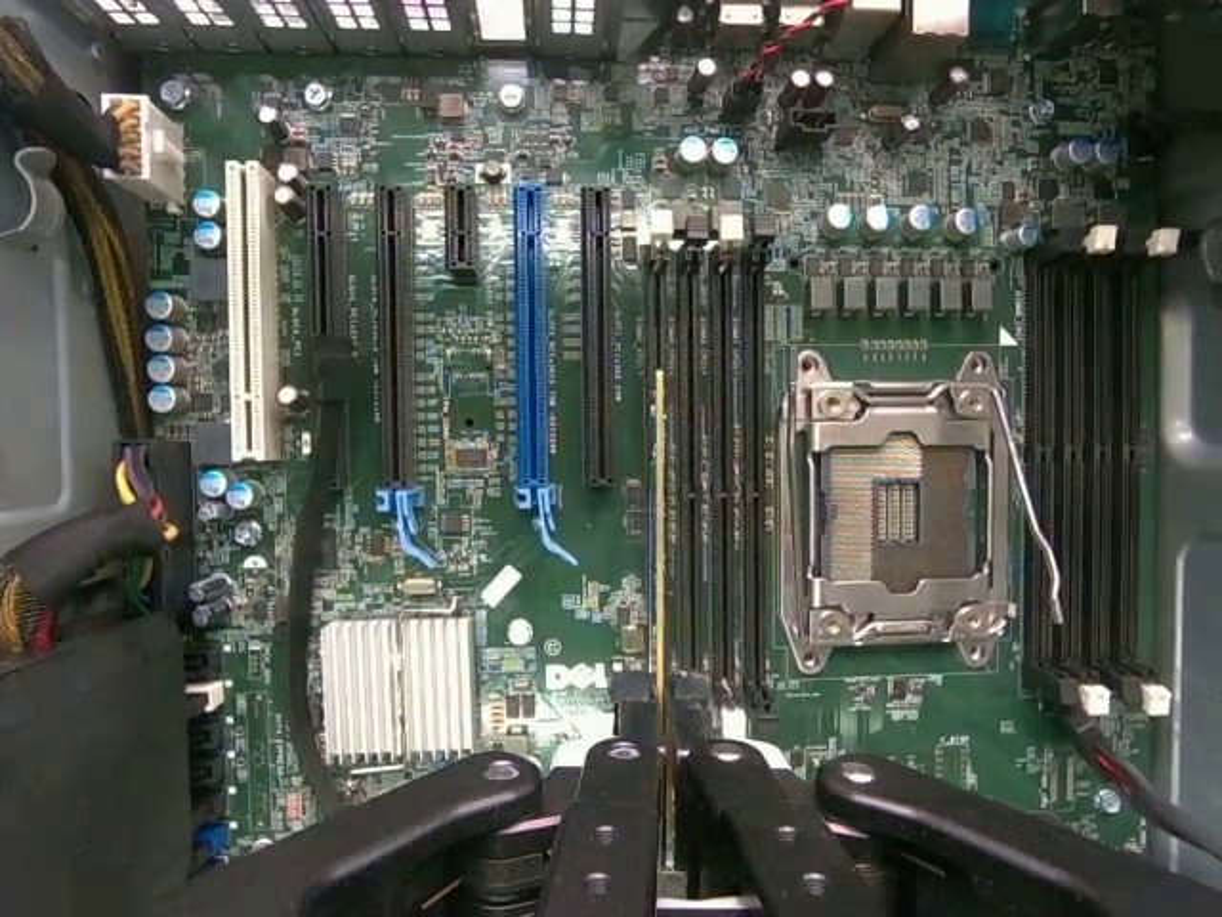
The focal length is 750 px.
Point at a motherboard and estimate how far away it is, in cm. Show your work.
Location: (718, 342)
Edges: (194, 447), (1149, 438)
Size in the image = sqrt((1149 - 194)**2 + (447 - 438)**2) = 955 px
True size ~ 30.3 cm
Distance from the camera = focal length * true size / size in the image = 750 * 30.3 / 955 = 23.8 cm
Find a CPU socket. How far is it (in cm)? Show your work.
Location: (892, 469)
Edges: (892, 383), (896, 643)
Size in the image = sqrt((896 - 892)**2 + (643 - 383)**2) = 260 px
True size ~ 8.2 cm
Distance from the camera = focal length * true size / size in the image = 750 * 8.2 / 260 = 23.7 cm
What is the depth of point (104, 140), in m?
0.178
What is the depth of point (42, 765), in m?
0.150
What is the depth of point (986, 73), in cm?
24.1
